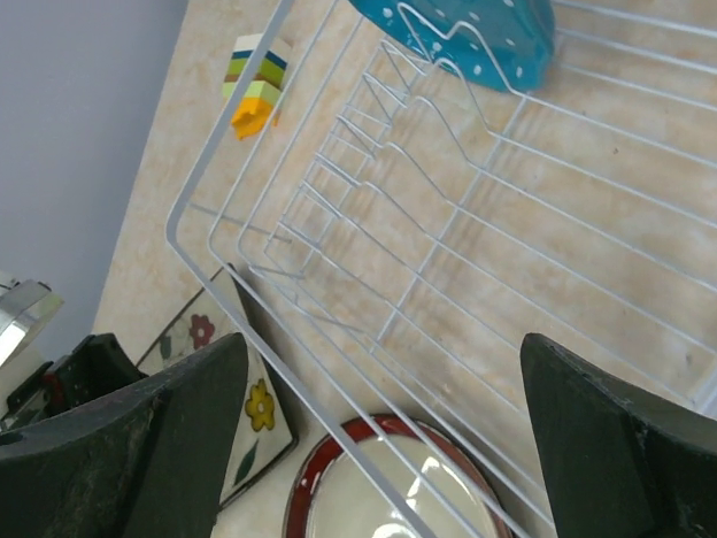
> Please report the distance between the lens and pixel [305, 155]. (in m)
0.524 meters
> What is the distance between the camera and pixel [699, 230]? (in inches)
11.0 inches
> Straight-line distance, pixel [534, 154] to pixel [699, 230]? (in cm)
12.4 centimeters
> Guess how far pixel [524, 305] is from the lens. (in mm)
340 millimeters
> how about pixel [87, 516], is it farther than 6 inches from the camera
no
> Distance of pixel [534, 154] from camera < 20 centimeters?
no
